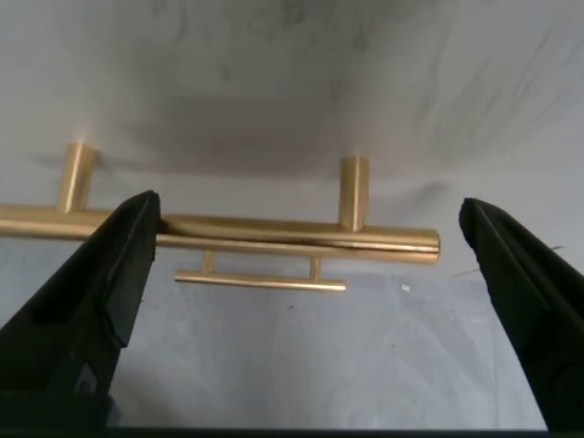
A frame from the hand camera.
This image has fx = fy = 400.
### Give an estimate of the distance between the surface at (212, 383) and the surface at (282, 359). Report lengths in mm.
102

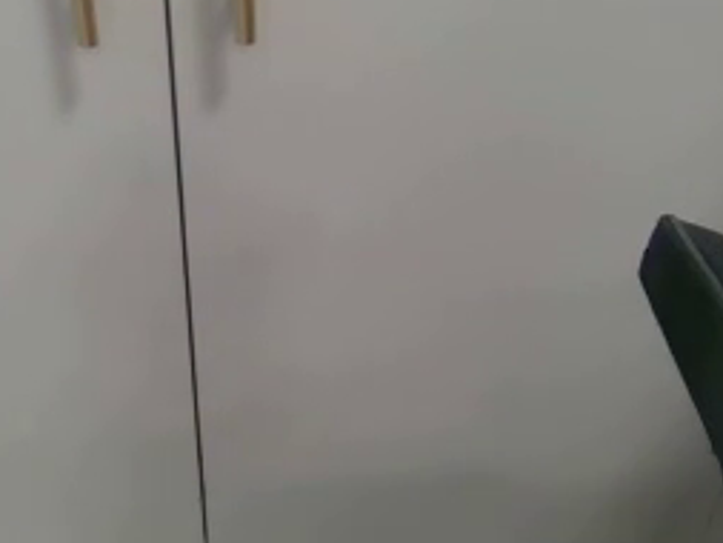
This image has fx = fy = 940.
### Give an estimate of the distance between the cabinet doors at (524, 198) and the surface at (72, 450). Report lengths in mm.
365

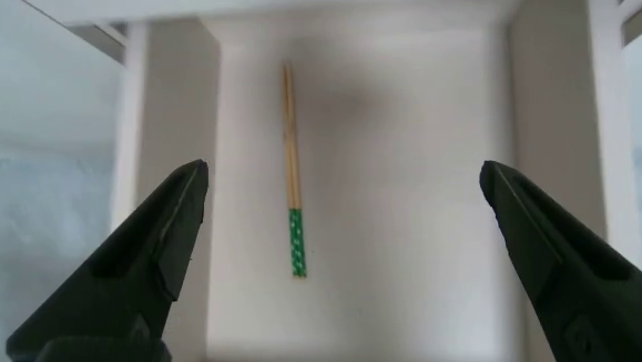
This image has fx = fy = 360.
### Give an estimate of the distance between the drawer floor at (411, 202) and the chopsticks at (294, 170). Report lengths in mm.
134

